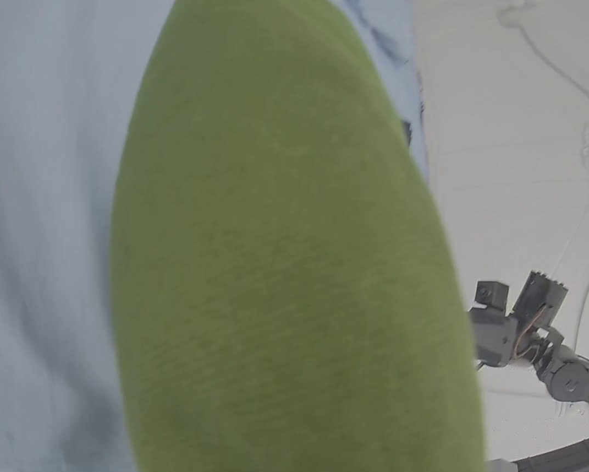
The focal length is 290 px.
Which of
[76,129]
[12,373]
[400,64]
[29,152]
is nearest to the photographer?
[12,373]

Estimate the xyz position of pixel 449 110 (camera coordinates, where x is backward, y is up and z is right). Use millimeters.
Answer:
(-940, 456, 550)

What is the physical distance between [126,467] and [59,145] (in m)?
0.210

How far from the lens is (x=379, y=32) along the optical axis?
62.9 cm

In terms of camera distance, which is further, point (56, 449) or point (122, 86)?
point (122, 86)

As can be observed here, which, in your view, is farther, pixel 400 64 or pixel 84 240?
pixel 400 64

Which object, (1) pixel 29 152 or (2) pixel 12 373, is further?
(1) pixel 29 152

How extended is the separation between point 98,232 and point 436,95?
3.852ft

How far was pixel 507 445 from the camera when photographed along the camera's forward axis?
592 millimetres

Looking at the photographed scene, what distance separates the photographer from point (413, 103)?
2.817ft

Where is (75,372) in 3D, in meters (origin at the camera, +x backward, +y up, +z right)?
(-0.123, -0.075, -0.125)

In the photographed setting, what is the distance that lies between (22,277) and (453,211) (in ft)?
3.317

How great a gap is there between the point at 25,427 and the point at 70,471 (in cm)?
4.1

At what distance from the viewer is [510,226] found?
0.756 metres

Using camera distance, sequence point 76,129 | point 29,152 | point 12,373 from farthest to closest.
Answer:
point 76,129 > point 29,152 > point 12,373

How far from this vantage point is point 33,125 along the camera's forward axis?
0.118 metres

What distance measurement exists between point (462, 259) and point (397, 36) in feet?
2.137

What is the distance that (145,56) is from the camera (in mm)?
178

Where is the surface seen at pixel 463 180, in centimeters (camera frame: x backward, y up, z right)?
(-87.0, 19.2, 54.7)

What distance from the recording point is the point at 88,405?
12.3cm

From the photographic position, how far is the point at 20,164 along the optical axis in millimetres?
112

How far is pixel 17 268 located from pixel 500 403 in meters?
1.026

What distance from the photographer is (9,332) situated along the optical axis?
98mm
